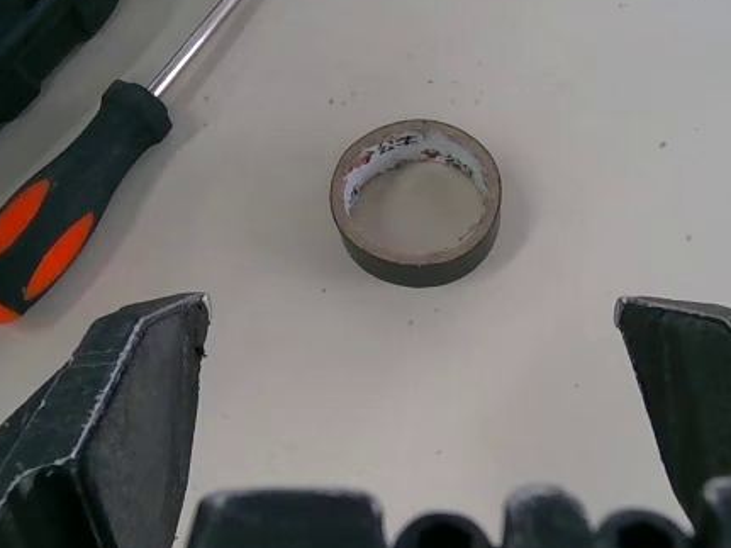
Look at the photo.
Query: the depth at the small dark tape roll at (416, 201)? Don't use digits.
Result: Twenty-two centimetres
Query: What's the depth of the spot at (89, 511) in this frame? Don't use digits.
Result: Six centimetres
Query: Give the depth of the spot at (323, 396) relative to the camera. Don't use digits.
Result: Twenty centimetres
